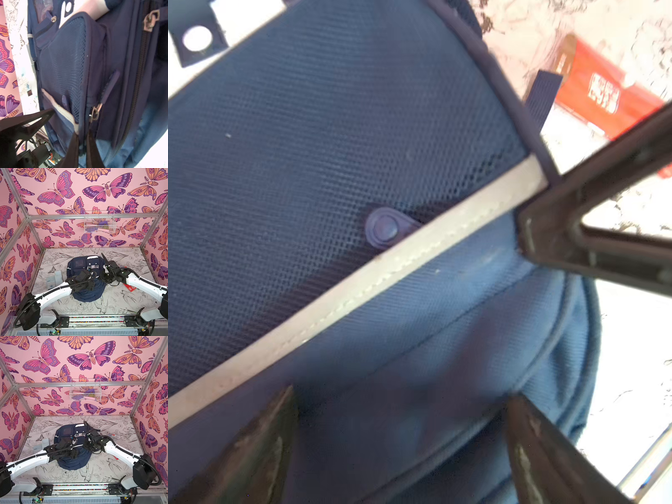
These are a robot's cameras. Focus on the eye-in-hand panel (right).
To aim the arm at the red packet at <609, 95>, jog it 22.4 centimeters to the right and 8.7 centimeters up.
Relative to the camera, the red packet at <609, 95> sits at a depth of 29.3 centimeters.
